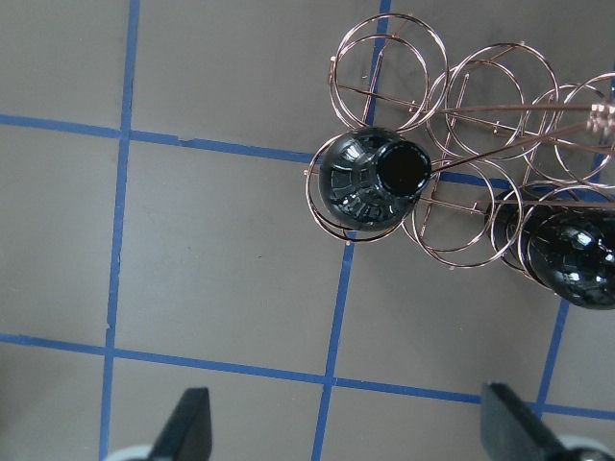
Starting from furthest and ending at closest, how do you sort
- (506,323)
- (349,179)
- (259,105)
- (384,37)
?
(506,323), (259,105), (384,37), (349,179)

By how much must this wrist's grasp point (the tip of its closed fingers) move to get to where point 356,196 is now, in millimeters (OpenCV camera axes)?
(17, -80, 121)

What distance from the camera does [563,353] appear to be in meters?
0.484

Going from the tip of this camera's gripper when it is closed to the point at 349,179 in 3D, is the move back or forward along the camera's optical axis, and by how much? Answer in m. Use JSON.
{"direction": "forward", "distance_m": 0.121}

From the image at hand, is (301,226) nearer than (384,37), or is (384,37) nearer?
(384,37)

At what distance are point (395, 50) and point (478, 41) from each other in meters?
0.081

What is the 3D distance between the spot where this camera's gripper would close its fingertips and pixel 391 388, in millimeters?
362

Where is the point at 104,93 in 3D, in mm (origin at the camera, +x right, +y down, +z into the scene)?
(-210, -135, 447)

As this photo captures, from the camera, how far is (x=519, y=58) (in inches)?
17.18

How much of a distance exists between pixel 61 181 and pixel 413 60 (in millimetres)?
381

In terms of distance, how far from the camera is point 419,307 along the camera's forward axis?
478mm

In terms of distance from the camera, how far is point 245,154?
17.90 inches

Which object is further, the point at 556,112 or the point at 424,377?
the point at 424,377

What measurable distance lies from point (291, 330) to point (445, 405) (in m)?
0.192

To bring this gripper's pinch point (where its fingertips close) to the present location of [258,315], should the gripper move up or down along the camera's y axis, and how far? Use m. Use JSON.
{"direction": "down", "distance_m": 0.035}

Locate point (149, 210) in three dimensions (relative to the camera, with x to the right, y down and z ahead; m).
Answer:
(-0.171, -0.018, 0.465)

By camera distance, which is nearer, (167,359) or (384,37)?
(384,37)

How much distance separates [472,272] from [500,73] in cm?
20.3

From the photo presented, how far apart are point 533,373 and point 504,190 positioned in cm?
20.7

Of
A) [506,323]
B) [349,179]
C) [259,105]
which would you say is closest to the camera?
[349,179]

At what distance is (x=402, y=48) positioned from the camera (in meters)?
0.437

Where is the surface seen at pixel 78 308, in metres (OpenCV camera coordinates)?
(-0.256, 0.089, 0.484)

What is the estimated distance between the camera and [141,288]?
47.9 cm

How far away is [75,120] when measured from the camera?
0.451 meters

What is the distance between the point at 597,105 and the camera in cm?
14.4

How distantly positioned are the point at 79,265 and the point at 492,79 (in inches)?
18.48

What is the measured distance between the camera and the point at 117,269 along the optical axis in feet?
1.561
